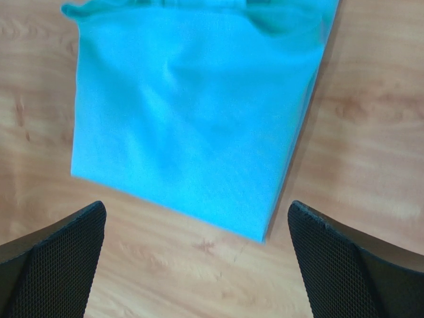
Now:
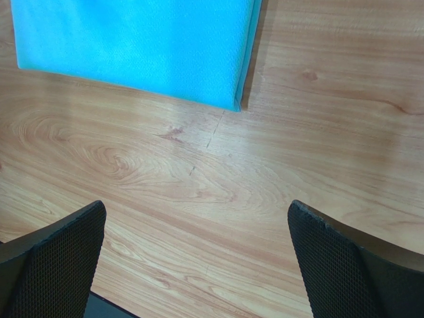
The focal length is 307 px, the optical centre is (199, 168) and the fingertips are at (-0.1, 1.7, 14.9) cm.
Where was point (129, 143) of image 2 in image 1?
[164, 246]
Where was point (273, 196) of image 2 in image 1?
[285, 305]
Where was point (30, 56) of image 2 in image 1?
[86, 172]
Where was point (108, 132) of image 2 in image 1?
[146, 235]
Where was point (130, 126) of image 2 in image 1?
[167, 233]
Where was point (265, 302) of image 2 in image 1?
out of view
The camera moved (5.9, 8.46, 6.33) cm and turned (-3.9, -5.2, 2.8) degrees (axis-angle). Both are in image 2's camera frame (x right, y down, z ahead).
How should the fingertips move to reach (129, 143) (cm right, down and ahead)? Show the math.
In image 1: (164, 246)
Lens distortion: small
Without the rotation = (164, 246) rotated by (3.9, 5.2, -2.8) degrees = (196, 225)
Shift in y = 225 − 143 = 82 px
Pixels from centre = 225 − 168 = 57 px
Depth = (focal length × move down − pixels from centre × move ahead) ÷ shift = (307 × 8.46 − 57 × 6.33) ÷ 82 = (2597.22 − 360.81) ÷ 82 = 2236.41 ÷ 82 = 27.3 cm
Right of the camera = (x − centre x) × depth ÷ focal length = (129 − 199) × 27.3 ÷ 307 = -6.2 cm
Down from the camera = (y − centre y) × depth ÷ focal length = (143 − 168) × 27.3 ÷ 307 = -2.2 cm
Offset = (right, down, depth) − fingertips = (-6.2, -2.2, 27.3) − (-0.1, 1.7, 14.9) = (-6.1, -3.9, 12.4) cm
Between the fingers? no
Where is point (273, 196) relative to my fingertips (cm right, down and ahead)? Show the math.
In image 1: (285, 305)
Lens distortion: small
Without the rotation = (285, 305) rotated by (3.9, 5.2, -2.8) degrees = (319, 279)
Shift in y = 279 − 196 = 83 px
Pixels from centre = 279 − 168 = 111 px
Depth = (focal length × move down − pixels from centre × move ahead) ÷ shift = (307 × 8.46 − 111 × 6.33) ÷ 83 = (2597.22 − 702.63) ÷ 83 = 1894.59 ÷ 83 = 22.8 cm
Right of the camera = (x − centre x) × depth ÷ focal length = (273 − 199) × 22.8 ÷ 307 = 5.5 cm
Down from the camera = (y − centre y) × depth ÷ focal length = (196 − 168) × 22.8 ÷ 307 = 2.1 cm
Offset = (right, down, depth) − fingertips = (5.5, 2.1, 22.8) − (-0.1, 1.7, 14.9) = (5.6, 0.4, 7.9) cm
Between the fingers? no
